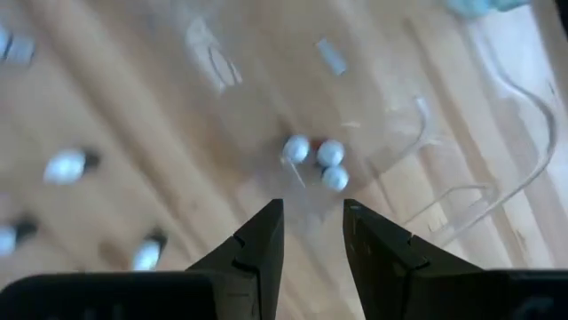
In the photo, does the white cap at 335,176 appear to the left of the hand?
Nope

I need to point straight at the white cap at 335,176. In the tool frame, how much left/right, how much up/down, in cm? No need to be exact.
3 right and 4 down

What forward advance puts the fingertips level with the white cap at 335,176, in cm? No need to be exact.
11

